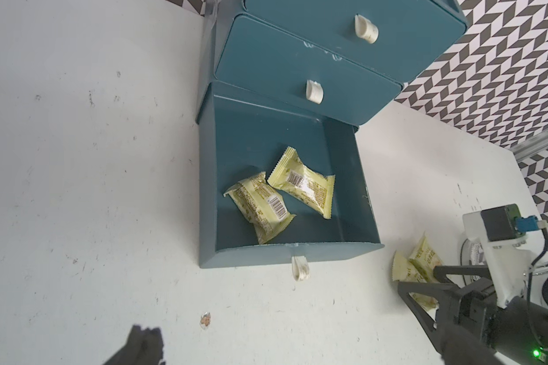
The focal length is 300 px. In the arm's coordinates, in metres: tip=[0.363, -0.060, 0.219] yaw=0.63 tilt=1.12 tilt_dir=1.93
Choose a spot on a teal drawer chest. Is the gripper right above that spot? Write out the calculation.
Teal drawer chest: pixel (333, 11)
Spot straight below the gripper: (161, 355)
Error right in the picture ≈ 0.053 m
Error up in the picture ≈ 0.217 m
Picture right, in the arm's axes = (cos(yaw), sin(yaw)) = (cos(0.63), sin(0.63)) = (0.808, 0.589)
Picture up, in the arm's axes = (-sin(yaw), cos(yaw)) = (-0.589, 0.808)
Move = error right × picture right + error up × picture up = 0.053 × (0.808, 0.589) + 0.217 × (-0.589, 0.808) = (-0.085, 0.207) m
Goal = tip + move = (0.363, -0.060) + (-0.085, 0.207) = (0.278, 0.147) m
Distance to move = √((-0.085)² + 0.207²) = 0.224 m
Lined up (within 0.02 m)? 0.224 ≥ 0.02, so no
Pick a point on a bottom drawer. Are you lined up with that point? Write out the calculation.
Bottom drawer: pixel (250, 126)
Spot straight below the gripper: (161, 355)
Error right in the picture ≈ 0.061 m
Error up in the picture ≈ 0.245 m
Picture right, in the arm's axes = (cos(yaw), sin(yaw)) = (cos(0.63), sin(0.63)) = (0.808, 0.589)
Picture up, in the arm's axes = (-sin(yaw), cos(yaw)) = (-0.589, 0.808)
Move = error right × picture right + error up × picture up = 0.061 × (0.808, 0.589) + 0.245 × (-0.589, 0.808) = (-0.095, 0.234) m
Goal = tip + move = (0.363, -0.060) + (-0.095, 0.234) = (0.268, 0.174) m
Distance to move = √((-0.095)² + 0.234²) = 0.253 m
Lined up (within 0.02 m)? 0.253 ≥ 0.02, so no
